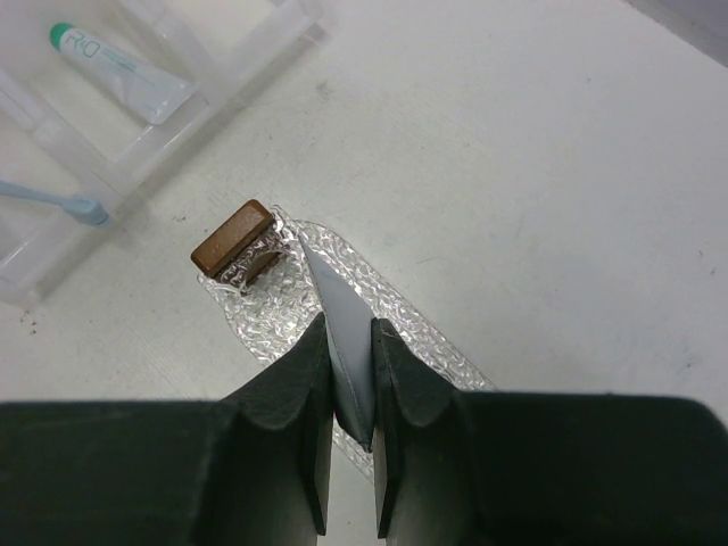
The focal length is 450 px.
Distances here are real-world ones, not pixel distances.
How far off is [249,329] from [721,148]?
434 millimetres

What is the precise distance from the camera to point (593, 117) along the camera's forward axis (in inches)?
15.65

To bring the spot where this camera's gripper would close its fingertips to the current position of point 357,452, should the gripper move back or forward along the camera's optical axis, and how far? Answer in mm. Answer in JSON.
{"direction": "forward", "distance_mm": 188}

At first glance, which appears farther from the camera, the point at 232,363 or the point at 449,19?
the point at 449,19

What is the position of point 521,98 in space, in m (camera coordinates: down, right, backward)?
(-0.157, 0.145, -0.404)

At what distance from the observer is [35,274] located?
0.35 meters

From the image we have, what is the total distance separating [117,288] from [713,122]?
53.9 centimetres

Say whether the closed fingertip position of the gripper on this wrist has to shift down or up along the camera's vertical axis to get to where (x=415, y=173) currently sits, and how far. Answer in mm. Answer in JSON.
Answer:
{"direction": "up", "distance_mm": 104}

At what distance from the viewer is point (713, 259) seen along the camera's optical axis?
1.194 ft

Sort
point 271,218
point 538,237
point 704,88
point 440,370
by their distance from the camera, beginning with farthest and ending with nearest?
point 704,88, point 538,237, point 440,370, point 271,218

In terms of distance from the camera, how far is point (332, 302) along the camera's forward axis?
4.89 inches

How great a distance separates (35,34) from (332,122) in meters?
0.28

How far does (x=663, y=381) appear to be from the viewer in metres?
0.34

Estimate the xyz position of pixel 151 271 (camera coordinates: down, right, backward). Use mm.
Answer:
(0, -178, -379)

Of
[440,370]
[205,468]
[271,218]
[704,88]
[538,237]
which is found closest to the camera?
[205,468]

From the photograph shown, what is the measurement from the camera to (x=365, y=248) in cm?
37.7

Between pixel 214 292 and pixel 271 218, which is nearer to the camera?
pixel 271 218

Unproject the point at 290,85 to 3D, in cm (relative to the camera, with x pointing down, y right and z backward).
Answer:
(-17.3, -6.6, -41.5)

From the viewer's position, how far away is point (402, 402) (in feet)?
0.25

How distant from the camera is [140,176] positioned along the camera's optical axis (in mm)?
368

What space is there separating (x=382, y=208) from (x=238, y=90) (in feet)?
0.53

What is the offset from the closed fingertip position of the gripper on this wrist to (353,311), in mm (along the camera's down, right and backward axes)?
(-7, 0, 21)

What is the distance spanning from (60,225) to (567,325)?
0.41m

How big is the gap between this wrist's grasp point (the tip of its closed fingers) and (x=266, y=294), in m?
0.23

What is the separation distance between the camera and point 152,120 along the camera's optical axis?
359 millimetres

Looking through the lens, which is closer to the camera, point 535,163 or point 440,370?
point 440,370

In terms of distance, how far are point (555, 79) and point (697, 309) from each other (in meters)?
0.23
